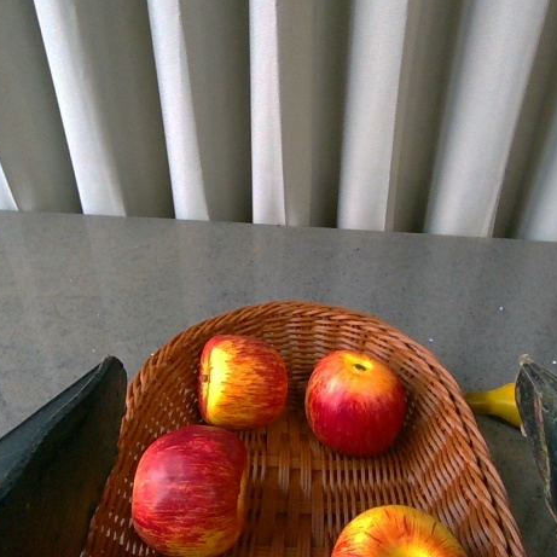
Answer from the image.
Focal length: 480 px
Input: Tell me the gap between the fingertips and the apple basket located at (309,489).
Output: 257 mm.
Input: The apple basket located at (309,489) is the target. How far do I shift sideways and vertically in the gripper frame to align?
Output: 17 mm to the right, 220 mm down.
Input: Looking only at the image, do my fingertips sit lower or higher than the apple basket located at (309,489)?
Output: Higher.
